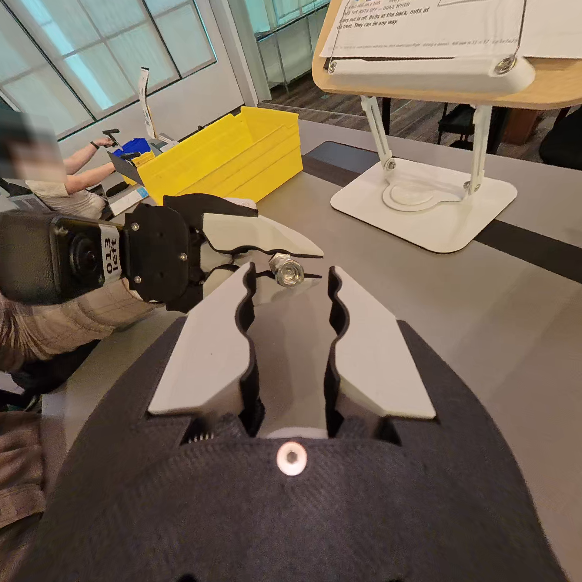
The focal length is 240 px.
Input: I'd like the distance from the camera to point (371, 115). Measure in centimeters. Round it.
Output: 34 centimeters.
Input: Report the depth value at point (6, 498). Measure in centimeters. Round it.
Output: 22 centimeters.
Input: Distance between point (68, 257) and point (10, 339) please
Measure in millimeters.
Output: 303 millimeters.
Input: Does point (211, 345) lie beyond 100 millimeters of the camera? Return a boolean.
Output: False
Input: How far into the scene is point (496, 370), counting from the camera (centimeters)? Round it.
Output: 22 centimeters.
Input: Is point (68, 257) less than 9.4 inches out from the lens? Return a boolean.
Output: True
